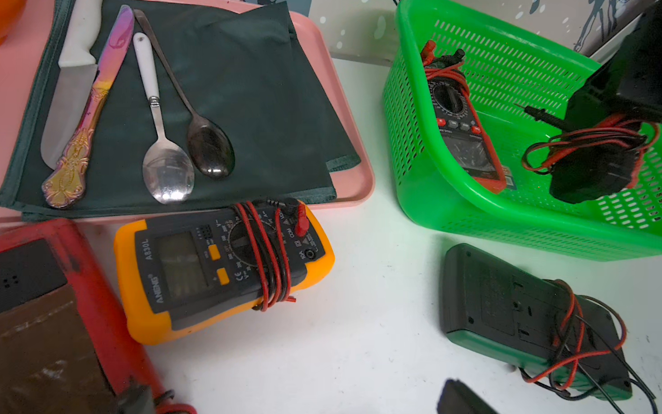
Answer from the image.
extra camera distance the spot at pixel <222, 19> compared to the spot at pixel <419, 91> - 71 millimeters
the spot at pixel <120, 97>/the spot at pixel <62, 234> farther from lens - The spot at pixel <120, 97>
depth to the spot at pixel <268, 161> - 276 millimeters
dist the spot at pixel <268, 161> to the spot at pixel <345, 275> - 119 millimeters
